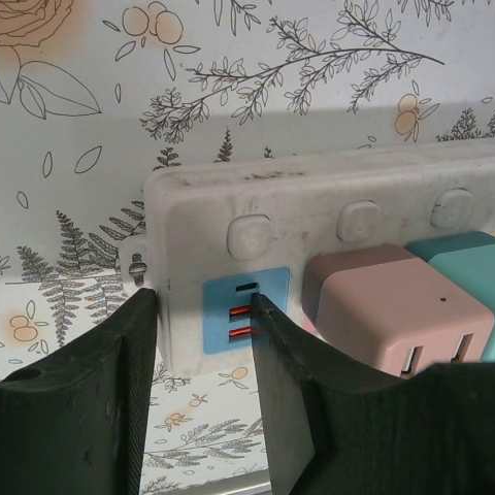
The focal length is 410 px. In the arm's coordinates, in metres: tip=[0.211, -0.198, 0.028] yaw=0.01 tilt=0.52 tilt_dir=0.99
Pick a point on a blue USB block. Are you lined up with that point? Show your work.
Blue USB block: pixel (229, 310)
Going straight down, the gripper lands at: (202, 299)
Offset right in the image ~ 0.008 m
Offset up in the image ~ -0.002 m
Image right, in the arm's axes = (cos(yaw), sin(yaw)) = (cos(0.01), sin(0.01)) = (1.000, 0.010)
Image up, in the arm's axes = (-sin(yaw), cos(yaw)) = (-0.010, 1.000)
Move = offset right * image right + offset up * image up = 0.008 * (1.000, 0.010) + (-0.002) * (-0.010, 1.000) = (0.008, -0.002) m
New position = tip + move = (0.211, -0.198) + (0.008, -0.002) = (0.219, -0.200) m
Length of the move = sqrt(0.008**2 + (-0.002)**2) = 0.008 m
Lined up (within 0.02 m)? 0.008 < 0.02, so yes
